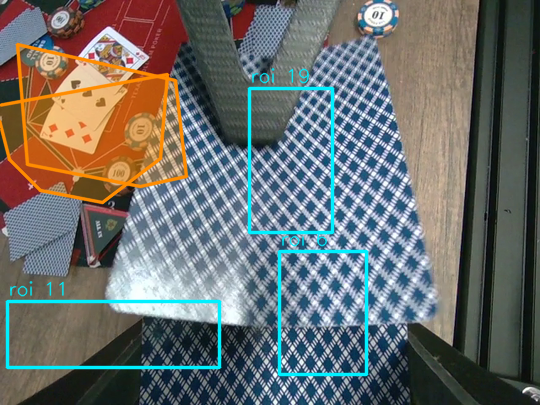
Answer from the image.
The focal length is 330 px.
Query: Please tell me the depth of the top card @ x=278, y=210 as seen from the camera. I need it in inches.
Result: 2.9 inches
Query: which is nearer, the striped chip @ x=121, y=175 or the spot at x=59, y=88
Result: the striped chip @ x=121, y=175
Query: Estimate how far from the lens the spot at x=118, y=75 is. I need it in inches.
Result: 15.3 inches
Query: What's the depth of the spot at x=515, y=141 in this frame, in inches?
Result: 11.4 inches
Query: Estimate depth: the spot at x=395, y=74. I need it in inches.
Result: 12.8 inches
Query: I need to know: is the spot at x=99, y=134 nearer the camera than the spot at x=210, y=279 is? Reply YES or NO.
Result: NO
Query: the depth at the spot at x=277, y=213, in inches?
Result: 2.9 inches
